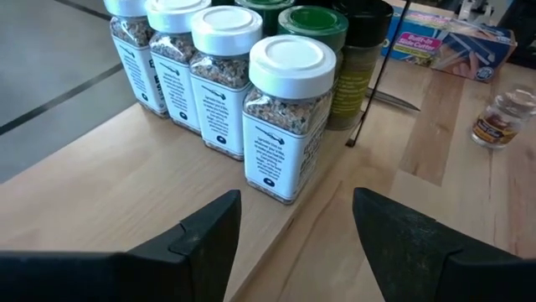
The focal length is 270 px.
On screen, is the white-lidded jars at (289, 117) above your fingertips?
yes
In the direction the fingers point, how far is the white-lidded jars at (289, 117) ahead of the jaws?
approx. 0.050 m
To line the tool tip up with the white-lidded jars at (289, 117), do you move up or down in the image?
up
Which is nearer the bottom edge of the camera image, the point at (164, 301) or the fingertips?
the point at (164, 301)
